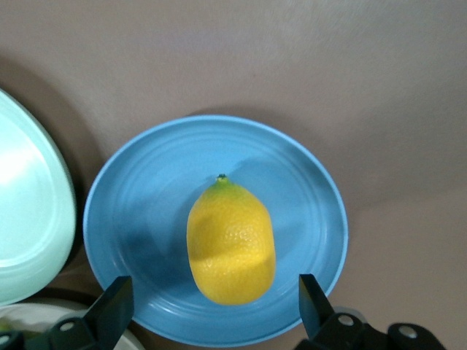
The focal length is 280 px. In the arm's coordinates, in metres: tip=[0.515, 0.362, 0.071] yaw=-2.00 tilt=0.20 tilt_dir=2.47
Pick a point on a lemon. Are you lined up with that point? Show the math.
Lemon: pixel (229, 227)
Where the gripper would land: (218, 269)
Gap right in the picture ≈ 0.008 m
Gap up in the picture ≈ 0.024 m
Picture right, in the arm's axes = (cos(yaw), sin(yaw)) = (cos(-2.00), sin(-2.00)) = (-0.416, -0.909)
Picture up, in the arm's axes = (-sin(yaw), cos(yaw)) = (0.909, -0.416)
Move = gap right × picture right + gap up × picture up = 0.008 × (-0.416, -0.909) + 0.024 × (0.909, -0.416) = (0.018, -0.017) m
Goal = tip + move = (0.515, 0.362) + (0.018, -0.017) = (0.533, 0.345) m
Distance to move = √(0.018² + (-0.017)²) = 0.025 m
Lined up (within 0.02 m)? 0.025 ≥ 0.02, so no
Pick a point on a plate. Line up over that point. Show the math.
Plate: pixel (147, 189)
Where the gripper would land: (218, 269)
Gap right in the picture ≈ -0.056 m
Gap up in the picture ≈ 0.034 m
Picture right, in the arm's axes = (cos(yaw), sin(yaw)) = (cos(-2.00), sin(-2.00)) = (-0.416, -0.909)
Picture up, in the arm's axes = (-sin(yaw), cos(yaw)) = (0.909, -0.416)
Move = gap right × picture right + gap up × picture up = -0.056 × (-0.416, -0.909) + 0.034 × (0.909, -0.416) = (0.054, 0.037) m
Goal = tip + move = (0.515, 0.362) + (0.054, 0.037) = (0.569, 0.399) m
Distance to move = √(0.054² + 0.037²) = 0.065 m
Lined up to begin with (within 0.02 m)? 0.065 ≥ 0.02, so no
